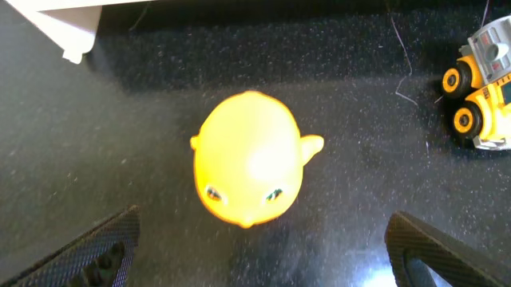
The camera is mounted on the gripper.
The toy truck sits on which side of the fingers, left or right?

That's right.

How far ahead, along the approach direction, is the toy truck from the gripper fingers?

Around 158mm to go.

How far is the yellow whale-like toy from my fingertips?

Around 37mm to the yellow whale-like toy.

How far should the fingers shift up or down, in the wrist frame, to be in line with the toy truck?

Go 20mm up.

